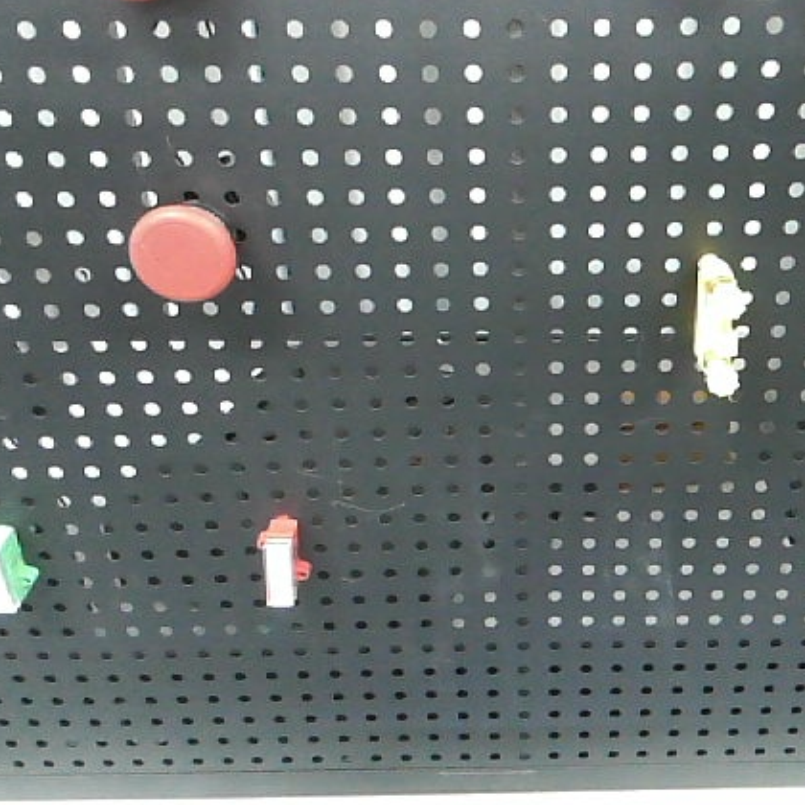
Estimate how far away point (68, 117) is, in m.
0.352
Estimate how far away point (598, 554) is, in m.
0.451
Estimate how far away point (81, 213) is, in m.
0.370
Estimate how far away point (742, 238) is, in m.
0.382
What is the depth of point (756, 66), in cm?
35.2
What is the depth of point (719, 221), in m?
0.377
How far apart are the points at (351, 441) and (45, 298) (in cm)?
13.8
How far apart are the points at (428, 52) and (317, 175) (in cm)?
6.4
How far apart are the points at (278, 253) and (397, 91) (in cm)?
8.2
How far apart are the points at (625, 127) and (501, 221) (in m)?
0.061
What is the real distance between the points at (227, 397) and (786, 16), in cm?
27.4
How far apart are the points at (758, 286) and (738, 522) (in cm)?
11.8
